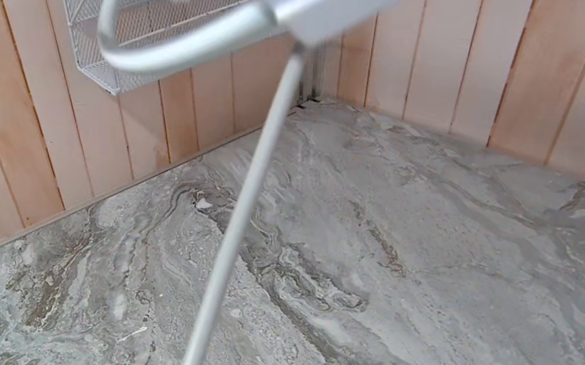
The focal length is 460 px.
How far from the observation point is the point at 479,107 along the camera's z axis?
2.266 feet

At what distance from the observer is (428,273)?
18.29 inches

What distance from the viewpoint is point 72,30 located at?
53.3cm

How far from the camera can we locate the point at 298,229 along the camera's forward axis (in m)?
0.517

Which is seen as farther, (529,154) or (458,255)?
(529,154)

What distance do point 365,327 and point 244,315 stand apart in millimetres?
100

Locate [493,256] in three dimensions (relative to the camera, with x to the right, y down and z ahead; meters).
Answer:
(0.170, 0.067, 0.488)

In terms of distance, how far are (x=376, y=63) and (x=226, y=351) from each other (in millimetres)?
519

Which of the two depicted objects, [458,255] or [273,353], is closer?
[273,353]

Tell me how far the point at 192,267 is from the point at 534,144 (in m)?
0.426

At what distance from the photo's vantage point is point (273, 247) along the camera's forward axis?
1.616 feet

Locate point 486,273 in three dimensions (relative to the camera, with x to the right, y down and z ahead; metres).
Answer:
(0.158, 0.079, 0.467)

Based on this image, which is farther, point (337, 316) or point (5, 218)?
point (5, 218)

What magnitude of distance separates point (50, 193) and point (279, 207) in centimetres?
33.1

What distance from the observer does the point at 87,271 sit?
17.76 inches

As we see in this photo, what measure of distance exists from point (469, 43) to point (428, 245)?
0.285m

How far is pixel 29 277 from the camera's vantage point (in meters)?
0.441

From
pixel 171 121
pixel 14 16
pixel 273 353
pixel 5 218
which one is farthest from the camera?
pixel 171 121

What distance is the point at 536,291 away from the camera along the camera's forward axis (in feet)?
1.481

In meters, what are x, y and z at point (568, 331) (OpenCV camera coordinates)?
(0.196, 0.110, 0.415)

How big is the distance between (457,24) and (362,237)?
307 mm

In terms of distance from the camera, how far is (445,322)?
1.368 feet

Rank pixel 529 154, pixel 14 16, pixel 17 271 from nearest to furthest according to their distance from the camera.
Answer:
pixel 17 271, pixel 14 16, pixel 529 154
